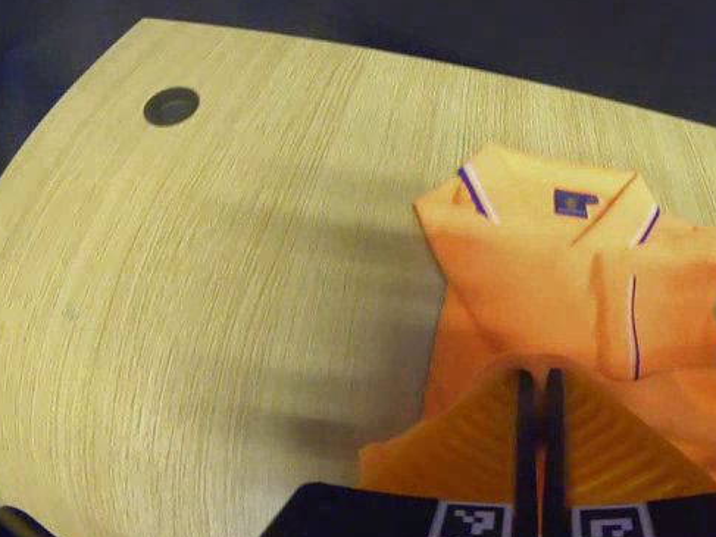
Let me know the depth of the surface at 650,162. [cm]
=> 40.1 cm
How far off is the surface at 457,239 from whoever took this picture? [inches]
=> 13.5 in
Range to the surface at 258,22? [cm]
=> 47.2 cm
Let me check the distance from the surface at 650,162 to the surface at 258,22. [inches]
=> 18.9 in
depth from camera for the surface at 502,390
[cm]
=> 12.7 cm
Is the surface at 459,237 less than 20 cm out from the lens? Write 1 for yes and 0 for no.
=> 0
